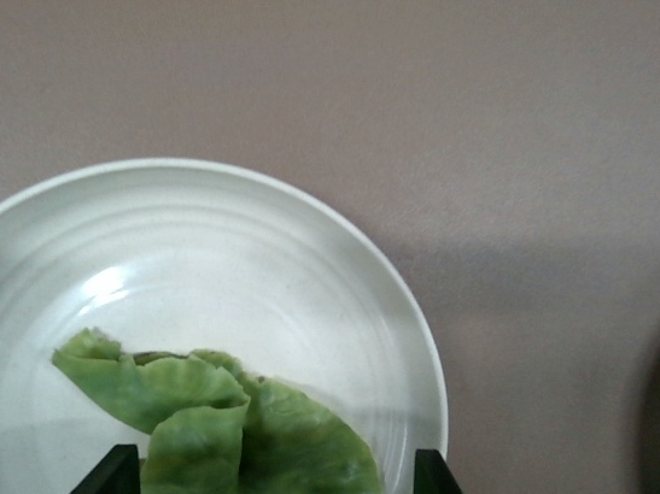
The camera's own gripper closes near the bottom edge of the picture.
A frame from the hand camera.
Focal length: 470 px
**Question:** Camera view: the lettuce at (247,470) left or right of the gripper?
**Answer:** The lettuce at (247,470)? left.

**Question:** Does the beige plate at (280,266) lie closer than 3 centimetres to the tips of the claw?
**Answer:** No

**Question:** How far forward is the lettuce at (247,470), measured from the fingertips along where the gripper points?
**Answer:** The lettuce at (247,470) is 1.7 centimetres ahead.

